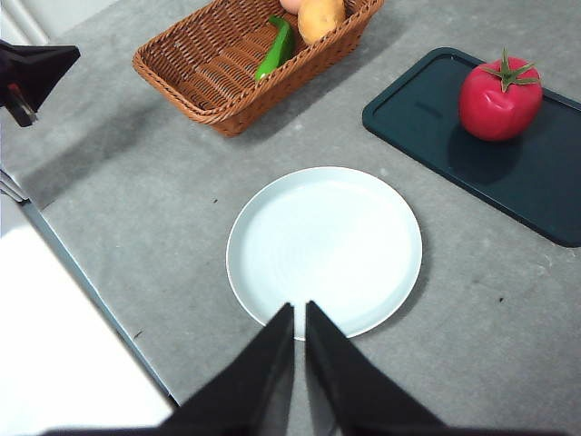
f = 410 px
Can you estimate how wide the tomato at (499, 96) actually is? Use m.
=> 0.073 m
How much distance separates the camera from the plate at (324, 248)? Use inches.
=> 15.8 in
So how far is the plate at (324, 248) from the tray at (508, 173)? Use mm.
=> 198 mm
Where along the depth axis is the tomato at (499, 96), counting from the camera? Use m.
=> 0.386 m
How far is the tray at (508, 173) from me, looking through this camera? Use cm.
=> 41.0 cm
